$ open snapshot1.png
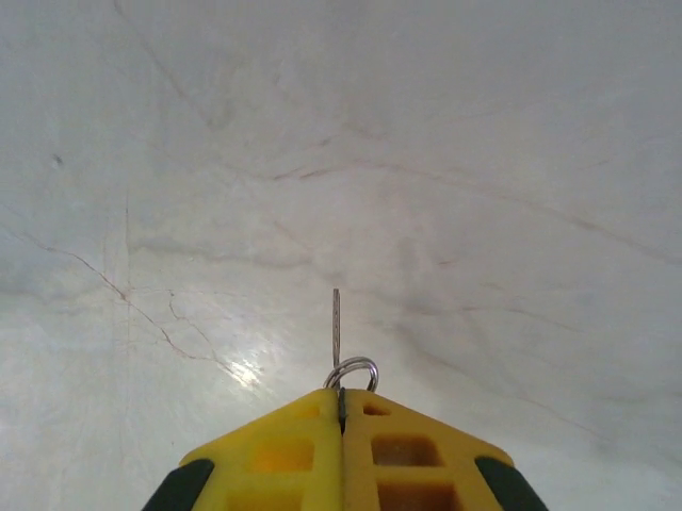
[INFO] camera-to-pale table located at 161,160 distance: 5.5 inches
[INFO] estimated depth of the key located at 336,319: 5.1 inches
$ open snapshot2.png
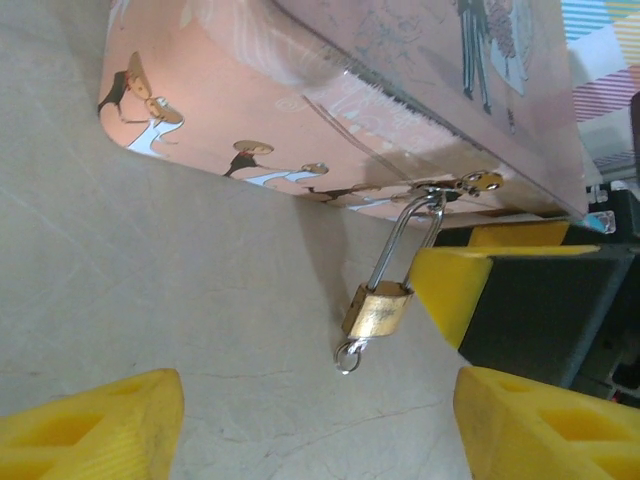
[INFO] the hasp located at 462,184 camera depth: 6.4 inches
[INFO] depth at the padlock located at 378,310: 7.2 inches
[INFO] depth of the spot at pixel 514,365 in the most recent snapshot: 4.9 inches
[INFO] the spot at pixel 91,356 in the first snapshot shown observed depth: 6.0 inches
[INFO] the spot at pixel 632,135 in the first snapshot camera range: 4.2 inches
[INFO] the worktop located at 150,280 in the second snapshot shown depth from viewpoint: 5.3 inches
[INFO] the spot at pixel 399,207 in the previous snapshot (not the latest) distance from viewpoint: 4.8 inches
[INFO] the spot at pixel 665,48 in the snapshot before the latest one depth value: 4.1 inches
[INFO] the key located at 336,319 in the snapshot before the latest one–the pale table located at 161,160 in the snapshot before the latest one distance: 3.1 inches
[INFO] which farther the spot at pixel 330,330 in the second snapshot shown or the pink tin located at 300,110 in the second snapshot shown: the spot at pixel 330,330 in the second snapshot shown
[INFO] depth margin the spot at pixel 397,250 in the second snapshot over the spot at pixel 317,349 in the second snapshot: 2.2 inches
